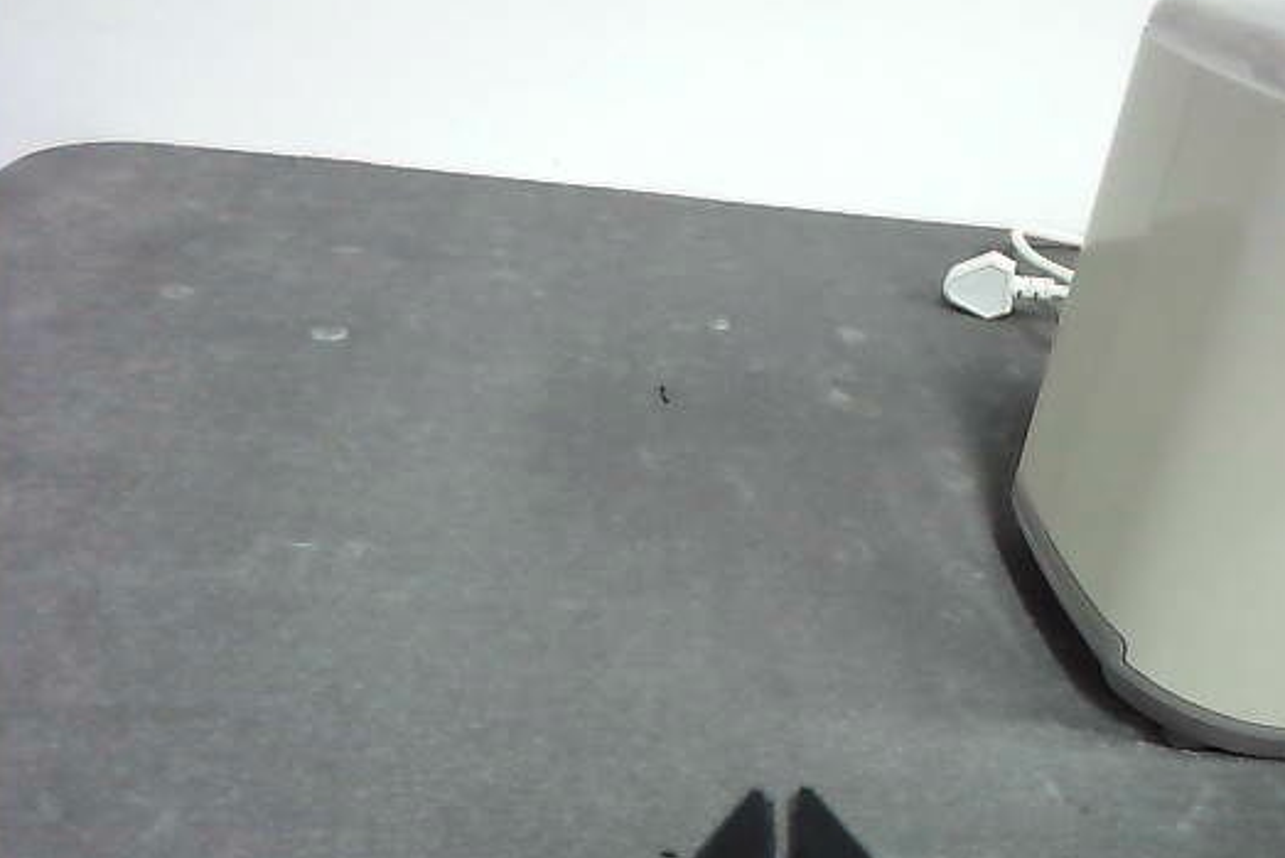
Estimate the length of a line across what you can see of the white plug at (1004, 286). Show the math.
True span ≈ 3.3 cm
Edges: (994, 251), (1011, 310)
Span in pixels = √((1011 - 994)² + (310 - 251)²) = 61 px
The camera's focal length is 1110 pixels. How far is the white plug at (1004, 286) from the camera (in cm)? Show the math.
Depth = focal length × true span / span in pixels = 1110 × 3.3 / 61 = 60.0 cm
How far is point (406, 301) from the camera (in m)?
0.526
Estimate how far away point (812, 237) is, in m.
0.685
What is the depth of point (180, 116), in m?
0.663
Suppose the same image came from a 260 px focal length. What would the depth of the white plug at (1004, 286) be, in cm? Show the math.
Depth = focal length × true span / span in pixels = 260 × 3.3 / 61 = 14.1 cm
